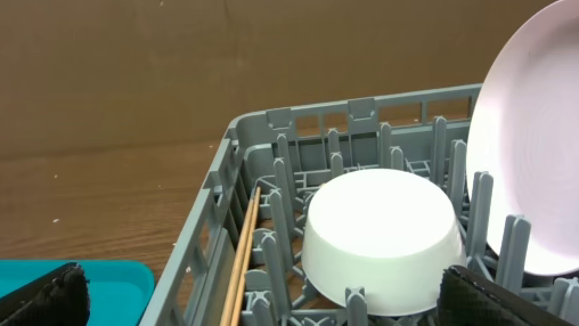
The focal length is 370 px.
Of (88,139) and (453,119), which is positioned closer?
(453,119)

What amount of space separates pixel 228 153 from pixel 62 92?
1.469ft

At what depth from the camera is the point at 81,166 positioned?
630 mm

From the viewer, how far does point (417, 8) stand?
0.534 meters

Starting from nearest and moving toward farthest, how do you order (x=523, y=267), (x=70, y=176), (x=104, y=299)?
(x=523, y=267), (x=104, y=299), (x=70, y=176)

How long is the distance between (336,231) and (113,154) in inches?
21.38

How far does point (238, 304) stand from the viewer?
0.295m

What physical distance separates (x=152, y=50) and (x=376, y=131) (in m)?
0.387

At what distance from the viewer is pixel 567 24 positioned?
0.843 ft

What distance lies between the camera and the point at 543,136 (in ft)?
0.923

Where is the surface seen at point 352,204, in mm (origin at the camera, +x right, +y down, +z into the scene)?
(44, 29, 268)

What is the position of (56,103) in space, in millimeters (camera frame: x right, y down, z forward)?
(-427, -109, 641)

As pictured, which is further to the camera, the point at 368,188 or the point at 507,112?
the point at 507,112

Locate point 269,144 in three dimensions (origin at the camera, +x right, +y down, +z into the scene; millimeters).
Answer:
(-25, -23, 450)

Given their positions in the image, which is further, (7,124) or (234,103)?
(7,124)

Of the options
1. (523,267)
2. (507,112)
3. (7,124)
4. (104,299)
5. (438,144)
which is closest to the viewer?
(523,267)

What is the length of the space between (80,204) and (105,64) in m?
0.244

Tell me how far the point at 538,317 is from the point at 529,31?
279mm

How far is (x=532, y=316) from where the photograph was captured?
2.80 inches

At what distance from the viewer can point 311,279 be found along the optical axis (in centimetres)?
26.5

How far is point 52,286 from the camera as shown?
7.8 cm

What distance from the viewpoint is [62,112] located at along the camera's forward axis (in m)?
0.648

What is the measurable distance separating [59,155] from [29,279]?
382 millimetres
